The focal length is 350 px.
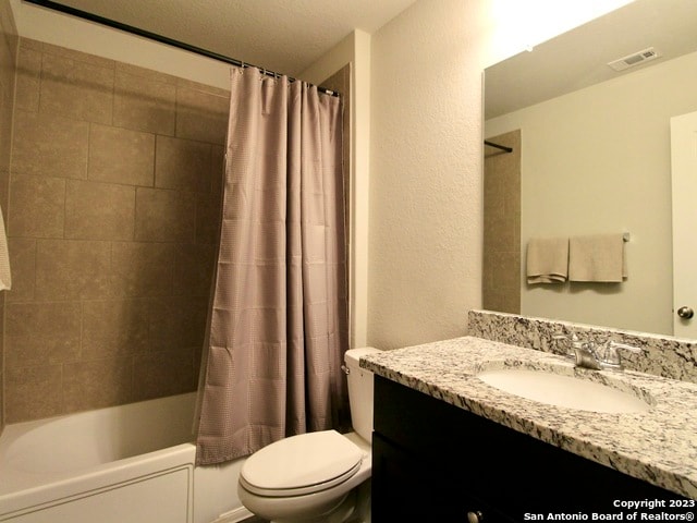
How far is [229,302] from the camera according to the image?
4.98ft

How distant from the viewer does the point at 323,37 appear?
1972mm

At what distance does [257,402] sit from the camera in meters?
1.61

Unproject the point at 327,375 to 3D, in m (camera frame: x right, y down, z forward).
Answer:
(-0.11, 0.58, 1.78)

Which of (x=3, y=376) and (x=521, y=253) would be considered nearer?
(x=521, y=253)

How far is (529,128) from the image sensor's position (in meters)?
1.28

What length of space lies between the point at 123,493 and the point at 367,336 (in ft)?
3.99

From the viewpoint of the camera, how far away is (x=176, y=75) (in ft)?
6.88

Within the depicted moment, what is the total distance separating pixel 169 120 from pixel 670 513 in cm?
247

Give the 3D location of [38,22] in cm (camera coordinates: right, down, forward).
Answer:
(-154, -118, 174)

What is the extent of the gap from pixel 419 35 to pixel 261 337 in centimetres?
160

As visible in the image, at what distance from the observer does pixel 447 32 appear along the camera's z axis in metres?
1.53

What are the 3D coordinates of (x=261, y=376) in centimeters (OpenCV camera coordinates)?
(-40, 53, 162)

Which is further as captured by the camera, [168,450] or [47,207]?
[47,207]

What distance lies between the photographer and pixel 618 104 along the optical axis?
1039 mm

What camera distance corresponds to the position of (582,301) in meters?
1.11

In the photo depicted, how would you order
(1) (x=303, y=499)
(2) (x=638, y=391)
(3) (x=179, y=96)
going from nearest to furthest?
(2) (x=638, y=391), (1) (x=303, y=499), (3) (x=179, y=96)

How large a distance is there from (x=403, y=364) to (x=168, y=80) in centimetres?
213

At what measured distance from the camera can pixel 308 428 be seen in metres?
1.74

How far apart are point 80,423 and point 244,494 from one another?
1.17m

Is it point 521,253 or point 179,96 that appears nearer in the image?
point 521,253

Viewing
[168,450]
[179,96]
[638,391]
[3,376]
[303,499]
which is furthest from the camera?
[179,96]

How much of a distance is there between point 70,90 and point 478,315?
2.26 meters
